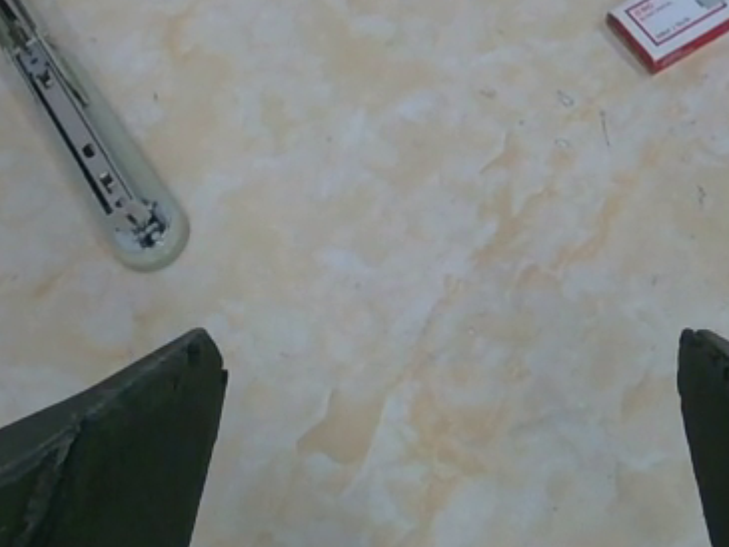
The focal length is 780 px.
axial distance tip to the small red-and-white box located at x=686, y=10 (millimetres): 257
